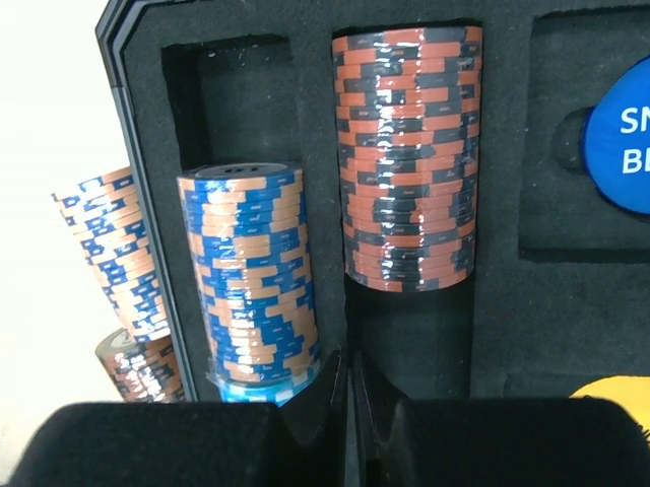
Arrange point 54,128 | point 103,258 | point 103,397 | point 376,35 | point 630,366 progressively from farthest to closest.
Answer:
point 103,397
point 54,128
point 103,258
point 630,366
point 376,35

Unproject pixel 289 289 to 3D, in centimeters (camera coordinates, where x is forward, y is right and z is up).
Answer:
(13.8, -1.1, -1.4)

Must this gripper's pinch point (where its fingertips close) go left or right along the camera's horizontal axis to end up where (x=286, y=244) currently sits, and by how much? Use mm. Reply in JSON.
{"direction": "left", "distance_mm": 20}

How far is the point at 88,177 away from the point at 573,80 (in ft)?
0.664

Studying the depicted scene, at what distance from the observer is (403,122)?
4.19 inches

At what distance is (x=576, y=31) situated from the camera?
11.5 cm

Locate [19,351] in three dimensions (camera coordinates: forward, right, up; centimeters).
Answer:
(26.4, -17.5, -6.2)

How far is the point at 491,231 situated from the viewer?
5.01 inches

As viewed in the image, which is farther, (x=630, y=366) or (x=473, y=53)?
(x=630, y=366)

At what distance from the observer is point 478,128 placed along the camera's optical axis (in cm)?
11.8

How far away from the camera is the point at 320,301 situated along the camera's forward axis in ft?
0.483

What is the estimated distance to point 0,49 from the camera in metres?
0.199

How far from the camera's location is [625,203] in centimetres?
13.1

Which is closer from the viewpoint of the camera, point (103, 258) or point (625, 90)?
point (625, 90)

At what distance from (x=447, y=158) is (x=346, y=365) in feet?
0.208

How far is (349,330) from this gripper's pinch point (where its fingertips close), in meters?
0.010

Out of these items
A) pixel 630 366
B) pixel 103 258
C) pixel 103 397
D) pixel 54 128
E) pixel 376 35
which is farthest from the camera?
pixel 103 397

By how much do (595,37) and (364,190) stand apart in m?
0.076

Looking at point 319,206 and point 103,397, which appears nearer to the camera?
point 319,206

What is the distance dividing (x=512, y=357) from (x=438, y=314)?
0.031m

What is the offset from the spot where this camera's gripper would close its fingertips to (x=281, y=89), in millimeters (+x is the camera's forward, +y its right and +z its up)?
(3, -23, 89)

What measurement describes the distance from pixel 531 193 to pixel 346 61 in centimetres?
6.9

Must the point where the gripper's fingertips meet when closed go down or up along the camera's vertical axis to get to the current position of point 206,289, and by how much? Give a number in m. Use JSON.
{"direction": "up", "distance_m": 0.023}

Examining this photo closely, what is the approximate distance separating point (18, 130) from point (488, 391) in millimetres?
230

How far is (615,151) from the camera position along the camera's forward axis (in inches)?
5.02

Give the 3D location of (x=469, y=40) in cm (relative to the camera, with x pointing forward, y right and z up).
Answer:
(10.4, 3.5, 4.9)

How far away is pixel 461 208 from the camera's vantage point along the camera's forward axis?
115 millimetres
